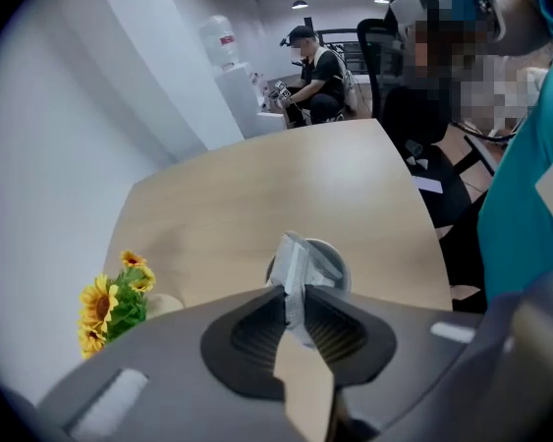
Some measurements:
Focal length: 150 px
For the log: distance between pixel (400,216) and the wooden table at (295,182)? (in metres) No need to be exact.
=> 0.19 meters
